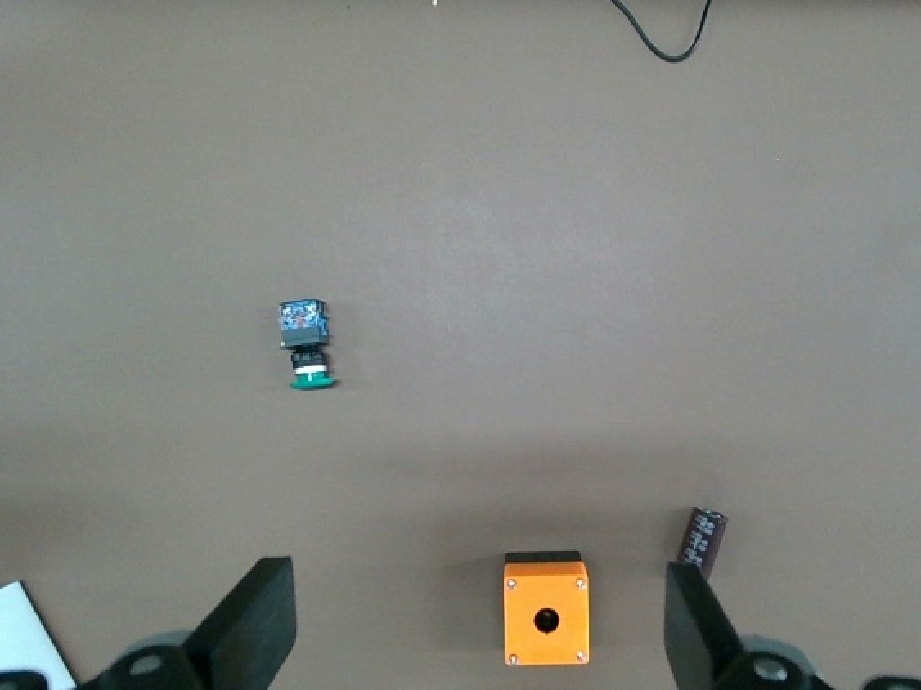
[request] How big is the gap between the gripper tips and the orange box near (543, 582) in centimetres? A rough figure will do.
[reply] 40 centimetres.
